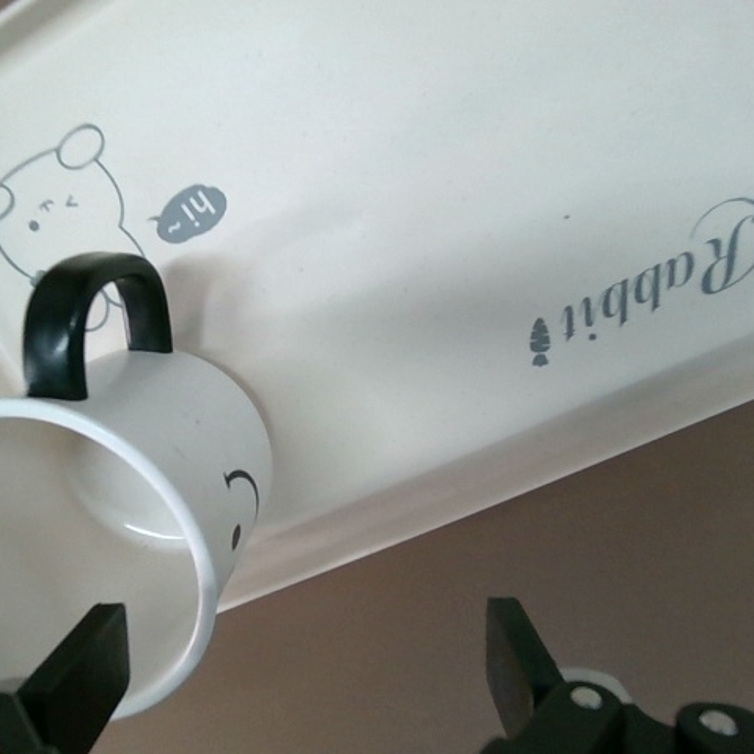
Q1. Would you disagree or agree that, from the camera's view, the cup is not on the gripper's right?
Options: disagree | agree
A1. agree

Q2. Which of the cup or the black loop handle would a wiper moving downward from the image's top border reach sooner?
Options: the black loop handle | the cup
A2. the black loop handle

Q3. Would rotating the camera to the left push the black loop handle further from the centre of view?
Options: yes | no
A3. no

